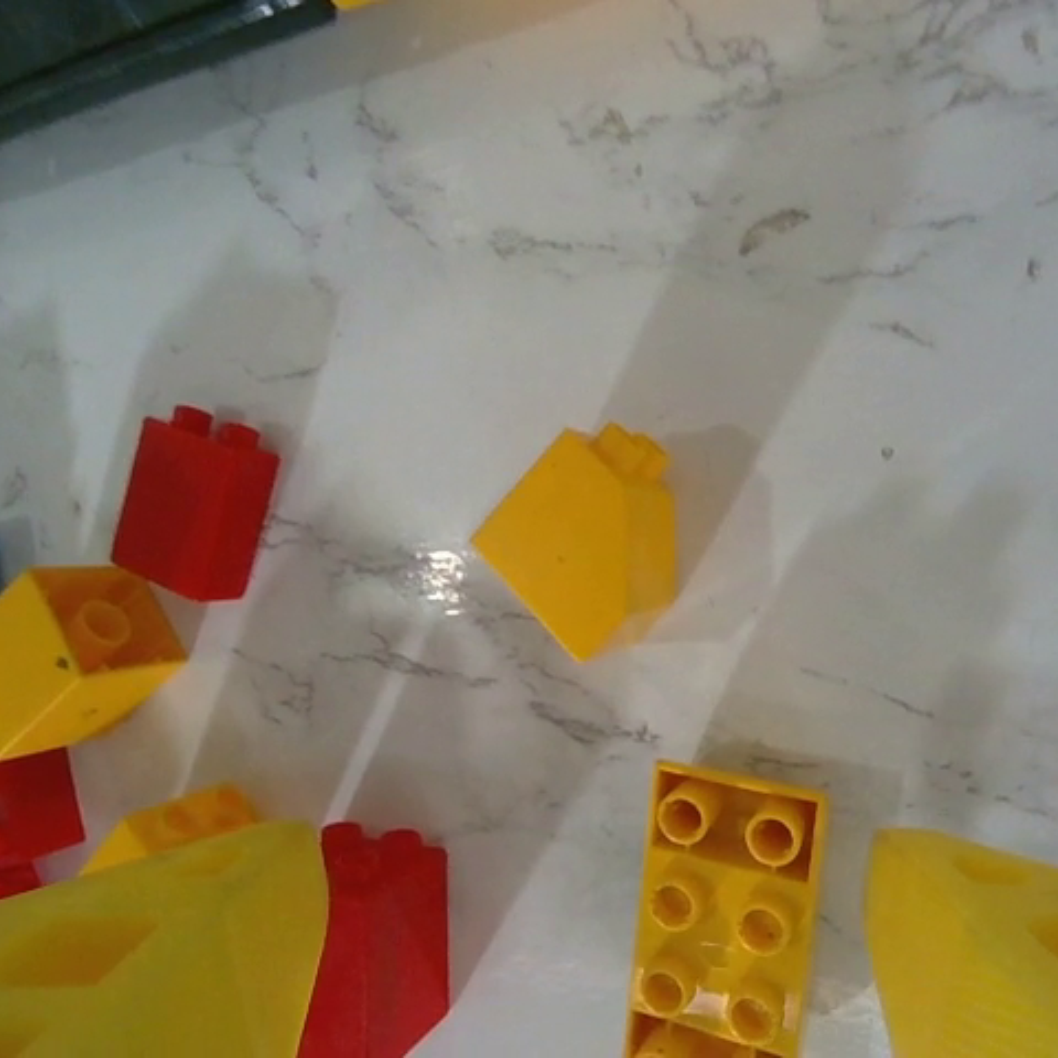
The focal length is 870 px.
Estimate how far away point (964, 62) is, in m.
0.160
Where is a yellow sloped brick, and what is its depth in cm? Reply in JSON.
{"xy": [580, 534], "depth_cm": 15.3}
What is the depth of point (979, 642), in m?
0.158
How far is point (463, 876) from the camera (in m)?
0.197
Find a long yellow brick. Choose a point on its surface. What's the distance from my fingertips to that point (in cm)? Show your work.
Where the fingertips would meet: at (595, 870), depth ≈ 9.3 cm
Long yellow brick: at (724, 907), depth ≈ 15.5 cm
Forward = object depth − fingertip depth = 15.5 − 9.3 = 6.2 cm
Right of the fingertips ≈ 2.3 cm
Down from the fingertips ≈ 3.0 cm
Distance = √(forward² + right² + down²) = √(6.2² + 2.3² + 3.0²) = 7.3 cm
